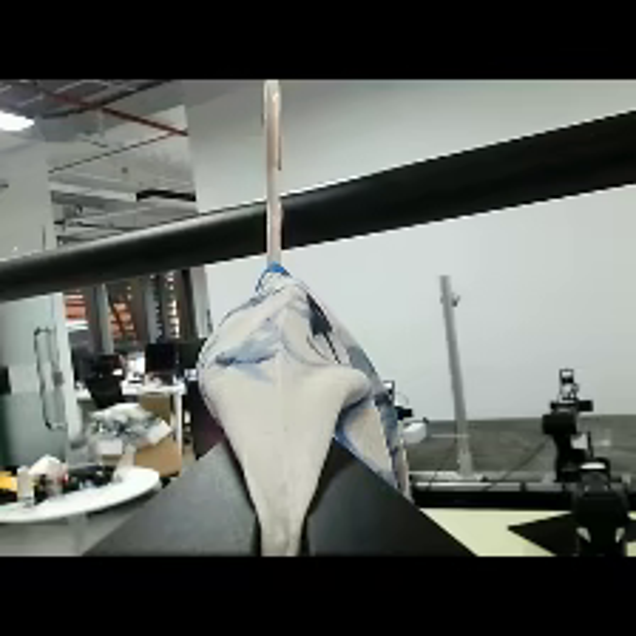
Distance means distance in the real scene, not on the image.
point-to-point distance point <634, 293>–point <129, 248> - 2.89 metres.
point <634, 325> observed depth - 2.80 metres.
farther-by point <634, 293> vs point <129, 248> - 2.38 metres.
